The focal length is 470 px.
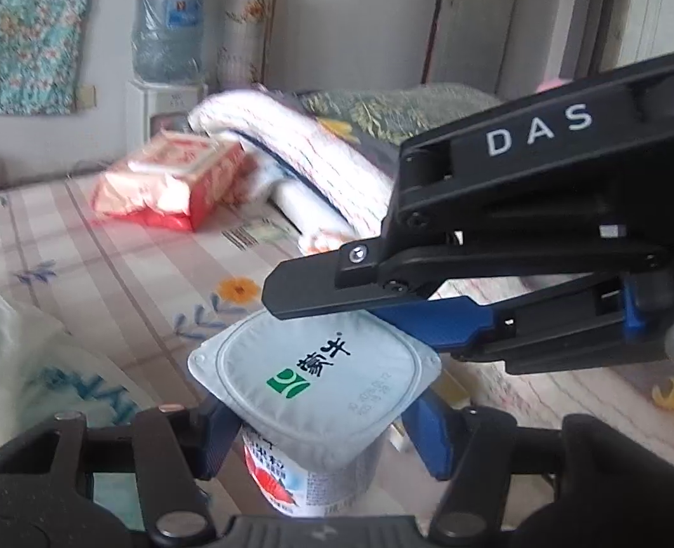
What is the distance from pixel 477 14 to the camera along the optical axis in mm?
2423

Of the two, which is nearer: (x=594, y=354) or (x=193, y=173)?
(x=594, y=354)

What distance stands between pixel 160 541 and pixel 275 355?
0.070 meters

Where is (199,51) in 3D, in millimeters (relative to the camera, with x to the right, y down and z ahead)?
(-506, -830, 1593)

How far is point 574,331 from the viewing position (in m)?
0.115

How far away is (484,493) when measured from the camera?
0.223 ft

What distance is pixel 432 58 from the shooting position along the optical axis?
7.894 feet

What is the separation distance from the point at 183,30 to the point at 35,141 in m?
0.725

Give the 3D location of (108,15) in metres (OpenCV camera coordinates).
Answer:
(-0.863, -0.991, 1.484)

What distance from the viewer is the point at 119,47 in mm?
1574

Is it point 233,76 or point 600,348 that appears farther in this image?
point 233,76

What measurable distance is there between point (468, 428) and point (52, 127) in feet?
6.441

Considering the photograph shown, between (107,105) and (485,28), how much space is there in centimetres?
216.2

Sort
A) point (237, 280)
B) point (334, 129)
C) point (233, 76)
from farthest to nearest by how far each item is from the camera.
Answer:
point (233, 76) > point (334, 129) > point (237, 280)

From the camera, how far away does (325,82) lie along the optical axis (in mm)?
2170

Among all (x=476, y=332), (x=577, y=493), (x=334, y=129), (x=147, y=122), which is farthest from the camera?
(x=147, y=122)

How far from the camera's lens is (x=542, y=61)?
301.8 cm

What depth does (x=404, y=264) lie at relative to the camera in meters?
0.100

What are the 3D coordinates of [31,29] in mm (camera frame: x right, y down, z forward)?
(-1113, -904, 1323)

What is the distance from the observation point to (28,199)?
1.578ft

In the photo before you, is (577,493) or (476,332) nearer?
(577,493)

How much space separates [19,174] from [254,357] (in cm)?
194.9

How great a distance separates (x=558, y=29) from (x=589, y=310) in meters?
3.705
